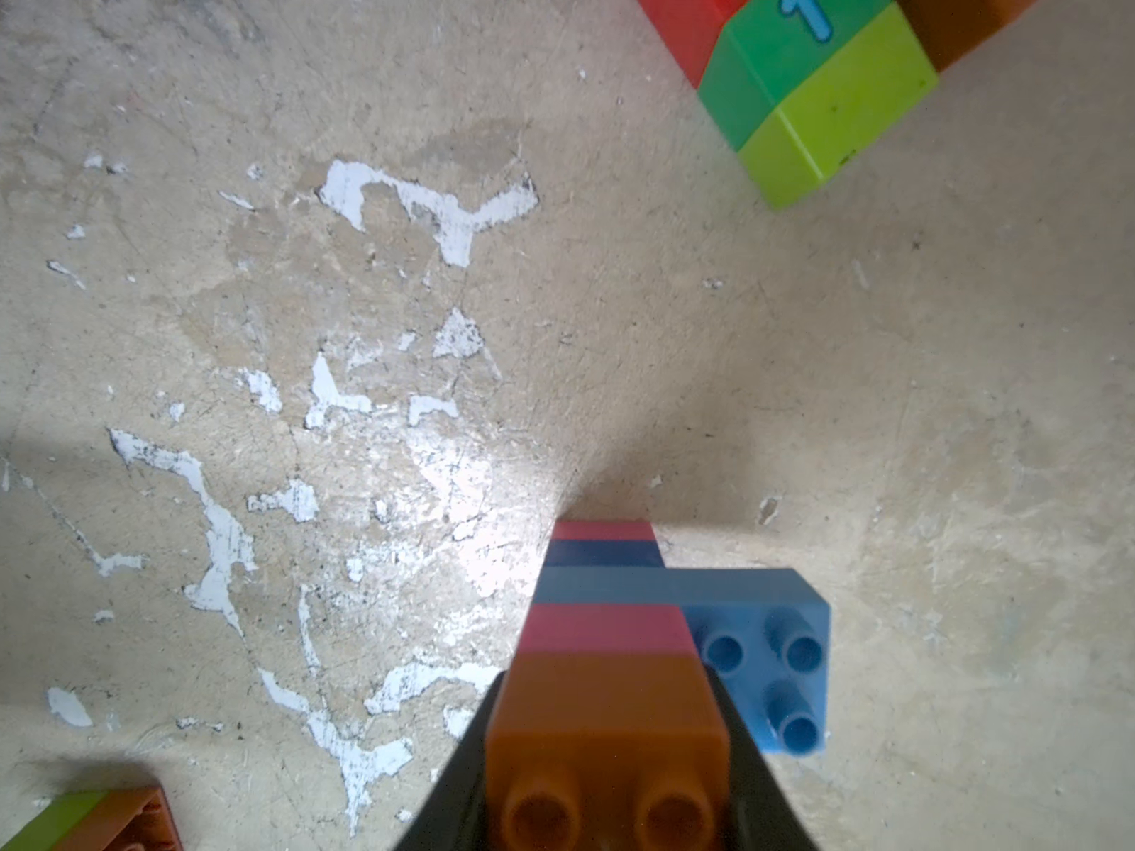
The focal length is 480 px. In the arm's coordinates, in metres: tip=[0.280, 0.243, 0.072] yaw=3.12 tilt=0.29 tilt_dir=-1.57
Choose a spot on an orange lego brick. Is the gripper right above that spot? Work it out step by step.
Orange lego brick: pixel (608, 737)
Where the gripper would land: (601, 550)
Offset right in the picture ≈ 0.001 m
Offset up in the picture ≈ 0.019 m (measured in the arm's xy plane; from this camera angle, the point appears below the landing spot)
Picture right, in the arm's axes = (cos(yaw), sin(yaw)) = (cos(3.12), sin(3.12)) = (-1.000, 0.022)
Picture up, in the arm's axes = (-sin(yaw), cos(yaw)) = (-0.022, -1.000)
Move = offset right × picture right + offset up × picture up = 0.001 × (-1.000, 0.022) + 0.019 × (-0.022, -1.000) = (-0.001, -0.019) m
Goal = tip + move = (0.280, 0.243) + (-0.001, -0.019) = (0.279, 0.224) m
Length of the move = √((-0.001)² + (-0.019)²) = 0.019 m
Lined up (within 0.02 m)? 0.019 < 0.02, so yes
